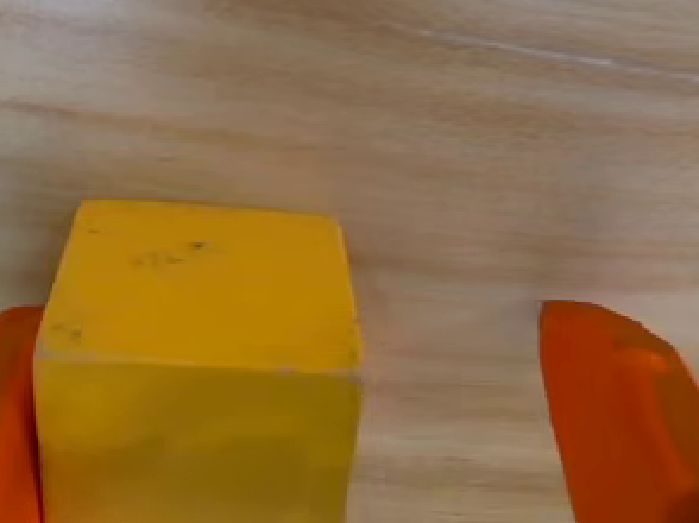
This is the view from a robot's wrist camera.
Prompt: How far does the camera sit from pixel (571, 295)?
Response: Close to 0.156 m.

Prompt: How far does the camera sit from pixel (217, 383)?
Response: Close to 0.109 m.

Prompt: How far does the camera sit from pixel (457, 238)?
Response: Close to 0.149 m.

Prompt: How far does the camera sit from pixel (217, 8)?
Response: Close to 0.126 m.

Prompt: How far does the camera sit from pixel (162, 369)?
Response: Close to 0.108 m.

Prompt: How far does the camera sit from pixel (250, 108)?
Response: Close to 0.134 m.

